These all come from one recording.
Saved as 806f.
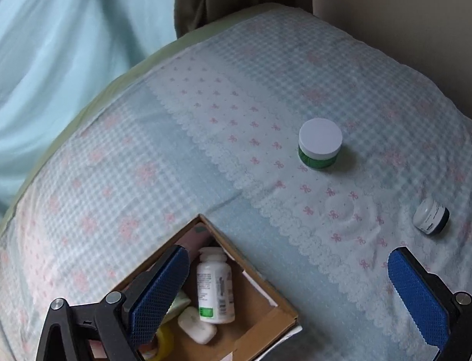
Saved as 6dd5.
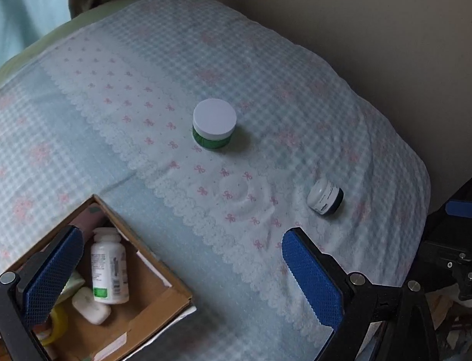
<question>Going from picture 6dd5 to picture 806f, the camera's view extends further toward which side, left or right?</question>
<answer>left</answer>
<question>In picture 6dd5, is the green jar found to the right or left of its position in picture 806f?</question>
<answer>left</answer>
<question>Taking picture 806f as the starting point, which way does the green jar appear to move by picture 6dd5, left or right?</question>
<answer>left</answer>
